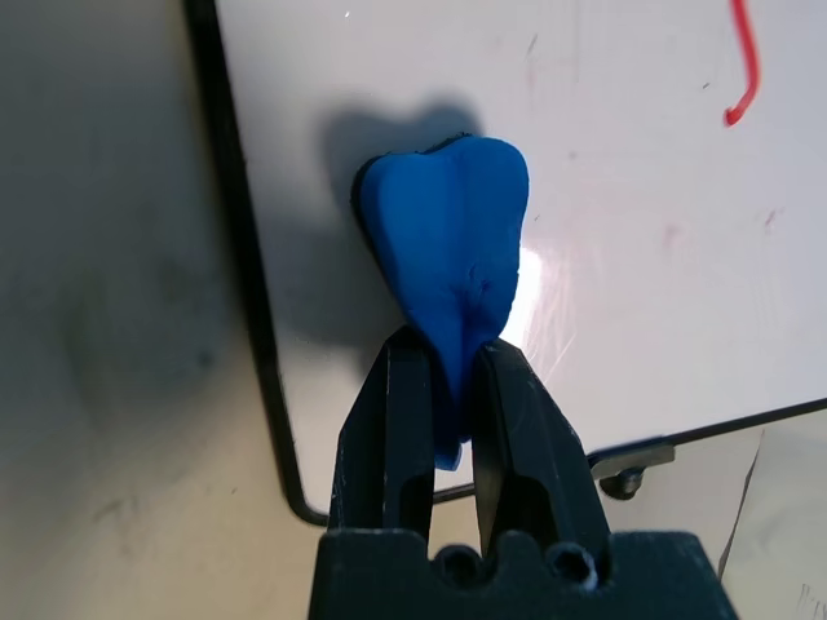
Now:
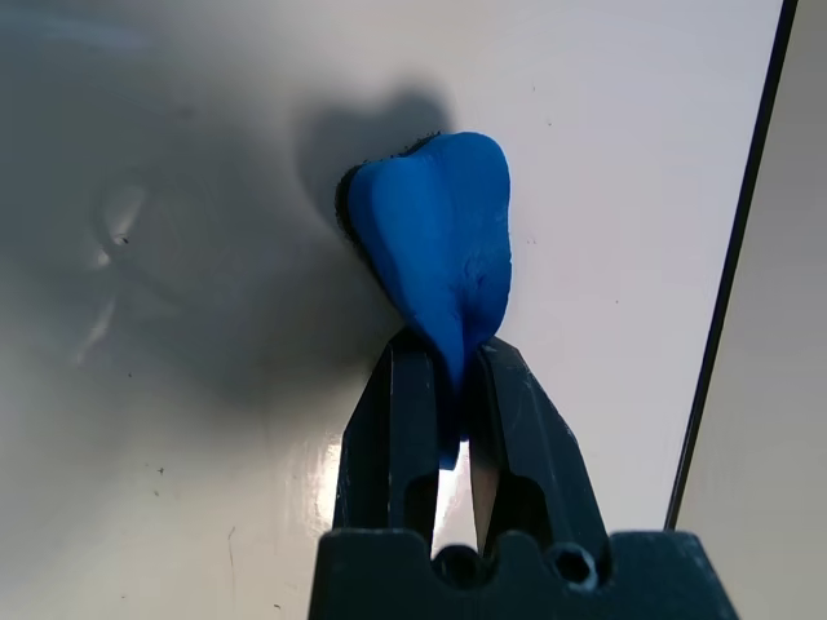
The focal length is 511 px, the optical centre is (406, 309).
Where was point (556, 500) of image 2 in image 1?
on the gripper
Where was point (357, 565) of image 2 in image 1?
on the gripper
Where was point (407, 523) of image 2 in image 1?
on the gripper
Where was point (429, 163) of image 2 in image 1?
moved
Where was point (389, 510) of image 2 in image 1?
on the gripper
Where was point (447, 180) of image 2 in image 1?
moved
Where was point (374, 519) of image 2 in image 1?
on the gripper
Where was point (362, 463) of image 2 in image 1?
on the gripper
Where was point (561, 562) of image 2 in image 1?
on the gripper
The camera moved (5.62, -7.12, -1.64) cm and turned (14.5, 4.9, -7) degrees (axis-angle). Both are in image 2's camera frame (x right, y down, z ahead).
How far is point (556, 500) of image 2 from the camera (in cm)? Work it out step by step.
Match in image 1: it moves with the camera, so can't triangulate
Depth by eye ≈ 7.5 cm
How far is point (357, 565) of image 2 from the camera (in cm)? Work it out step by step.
Match in image 1: it moves with the camera, so can't triangulate
Depth by eye ≈ 6.0 cm
